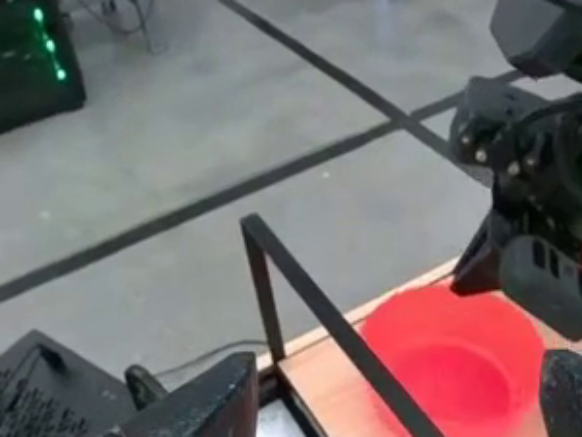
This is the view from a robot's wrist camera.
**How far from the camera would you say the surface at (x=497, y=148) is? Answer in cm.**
about 32.0 cm

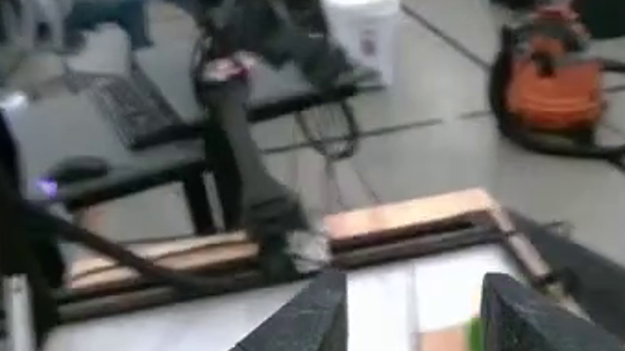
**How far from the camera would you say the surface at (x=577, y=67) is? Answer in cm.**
about 294.2 cm

